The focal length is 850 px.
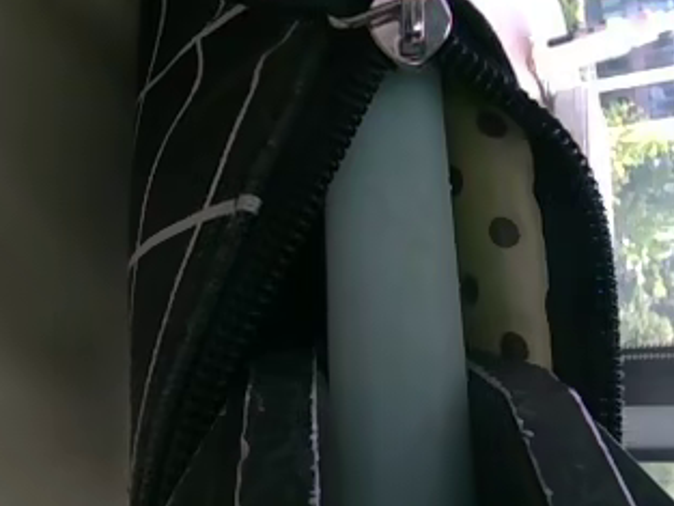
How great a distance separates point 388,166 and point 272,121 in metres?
0.013

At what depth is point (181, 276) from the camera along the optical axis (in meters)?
0.096

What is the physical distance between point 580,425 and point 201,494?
0.034 meters

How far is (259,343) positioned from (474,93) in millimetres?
39

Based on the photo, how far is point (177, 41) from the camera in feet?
0.387

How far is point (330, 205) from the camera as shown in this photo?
0.093 m

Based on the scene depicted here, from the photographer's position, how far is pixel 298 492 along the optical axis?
66mm

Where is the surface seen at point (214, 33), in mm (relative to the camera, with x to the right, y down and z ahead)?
(-16, -28, 109)

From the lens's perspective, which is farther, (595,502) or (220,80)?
(220,80)

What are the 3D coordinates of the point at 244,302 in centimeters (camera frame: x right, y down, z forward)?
(-1.0, 0.5, 9.0)

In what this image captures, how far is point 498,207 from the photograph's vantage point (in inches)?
4.06

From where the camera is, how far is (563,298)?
0.349 feet

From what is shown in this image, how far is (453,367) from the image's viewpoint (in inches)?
3.36

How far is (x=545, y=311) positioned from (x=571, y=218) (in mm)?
12

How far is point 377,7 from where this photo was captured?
0.091 m

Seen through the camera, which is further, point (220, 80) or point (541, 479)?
point (220, 80)

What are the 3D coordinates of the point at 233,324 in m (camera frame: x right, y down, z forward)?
(-0.011, 0.008, 0.090)

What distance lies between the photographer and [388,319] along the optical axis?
86mm
